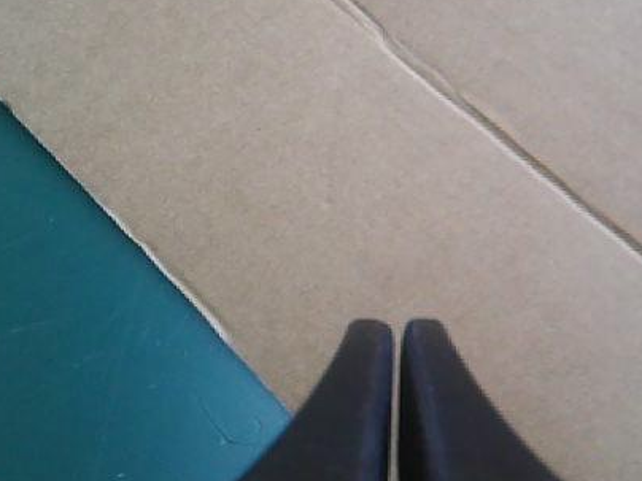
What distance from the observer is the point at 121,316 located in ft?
0.783

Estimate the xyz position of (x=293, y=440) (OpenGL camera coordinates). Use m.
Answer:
(-0.003, -0.021, -0.086)

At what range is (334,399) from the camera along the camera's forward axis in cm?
9.5

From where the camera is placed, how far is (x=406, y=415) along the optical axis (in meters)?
0.102

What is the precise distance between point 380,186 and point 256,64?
0.059m

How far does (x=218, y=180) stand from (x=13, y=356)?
0.076m

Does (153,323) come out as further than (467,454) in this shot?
Yes

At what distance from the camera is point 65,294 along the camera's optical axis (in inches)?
9.55

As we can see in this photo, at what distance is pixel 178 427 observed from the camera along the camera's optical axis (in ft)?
0.744

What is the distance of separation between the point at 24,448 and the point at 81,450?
0.052 ft

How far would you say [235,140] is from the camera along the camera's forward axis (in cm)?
24.9

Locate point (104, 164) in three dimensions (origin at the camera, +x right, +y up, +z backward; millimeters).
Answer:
(-68, 24, -253)

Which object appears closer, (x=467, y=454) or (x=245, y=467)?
(x=467, y=454)

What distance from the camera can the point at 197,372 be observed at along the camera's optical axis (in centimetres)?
23.0

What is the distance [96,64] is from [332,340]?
12.1cm

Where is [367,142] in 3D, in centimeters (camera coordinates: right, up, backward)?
(1.5, 3.1, -24.3)

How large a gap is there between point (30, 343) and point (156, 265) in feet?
0.133

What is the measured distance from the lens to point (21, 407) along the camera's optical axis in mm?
234

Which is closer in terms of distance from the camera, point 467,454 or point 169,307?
point 467,454

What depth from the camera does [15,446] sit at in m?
0.231

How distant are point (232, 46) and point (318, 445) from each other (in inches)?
7.64
